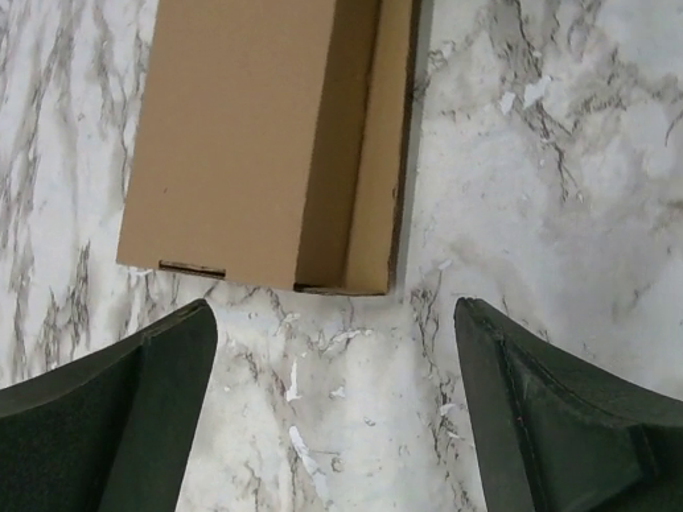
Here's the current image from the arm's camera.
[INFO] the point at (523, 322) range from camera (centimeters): 18
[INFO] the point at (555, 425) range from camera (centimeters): 8
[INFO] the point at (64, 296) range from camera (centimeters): 38
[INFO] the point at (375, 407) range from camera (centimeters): 21
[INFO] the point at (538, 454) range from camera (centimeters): 8
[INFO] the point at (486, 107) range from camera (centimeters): 20
